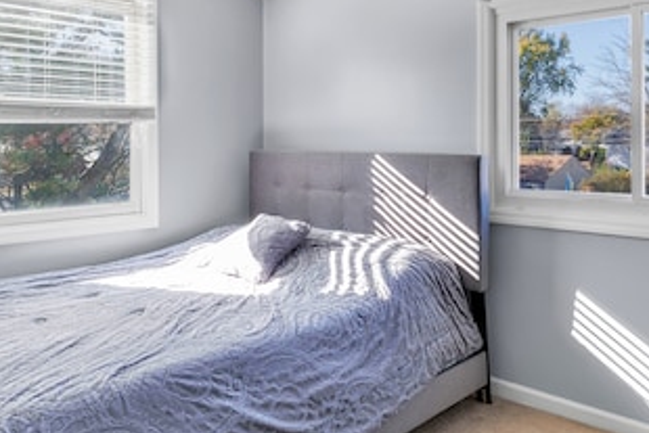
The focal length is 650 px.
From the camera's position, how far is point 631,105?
276 cm

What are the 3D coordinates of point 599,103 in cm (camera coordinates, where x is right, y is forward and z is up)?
(123, 288, 51)

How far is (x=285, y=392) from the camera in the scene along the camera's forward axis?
211 cm

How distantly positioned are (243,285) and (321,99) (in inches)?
55.9

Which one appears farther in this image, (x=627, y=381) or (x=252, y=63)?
(x=252, y=63)

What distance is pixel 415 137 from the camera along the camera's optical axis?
3377 mm

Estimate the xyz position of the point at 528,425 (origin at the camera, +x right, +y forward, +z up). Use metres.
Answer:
(0.91, 2.91, -0.92)

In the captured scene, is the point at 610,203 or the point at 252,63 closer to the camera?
the point at 610,203

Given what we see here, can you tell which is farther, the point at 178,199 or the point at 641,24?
the point at 178,199

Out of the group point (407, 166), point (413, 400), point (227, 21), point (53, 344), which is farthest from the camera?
point (227, 21)

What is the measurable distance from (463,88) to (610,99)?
0.67 m

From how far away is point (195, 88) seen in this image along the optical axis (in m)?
3.72

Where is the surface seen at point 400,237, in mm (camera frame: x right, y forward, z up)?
(381, 3226, -101)

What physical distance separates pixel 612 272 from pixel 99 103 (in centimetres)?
258

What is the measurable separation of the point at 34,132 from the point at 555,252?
253 centimetres

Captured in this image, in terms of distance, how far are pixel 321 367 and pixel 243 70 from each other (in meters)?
2.31

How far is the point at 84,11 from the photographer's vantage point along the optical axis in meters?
3.27

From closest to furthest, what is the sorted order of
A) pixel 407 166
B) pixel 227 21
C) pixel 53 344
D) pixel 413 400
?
pixel 53 344, pixel 413 400, pixel 407 166, pixel 227 21

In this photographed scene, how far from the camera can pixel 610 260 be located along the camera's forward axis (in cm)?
278

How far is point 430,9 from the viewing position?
10.7ft

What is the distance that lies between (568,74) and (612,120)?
297 millimetres

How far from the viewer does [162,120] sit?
357 cm

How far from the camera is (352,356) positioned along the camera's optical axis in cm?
238
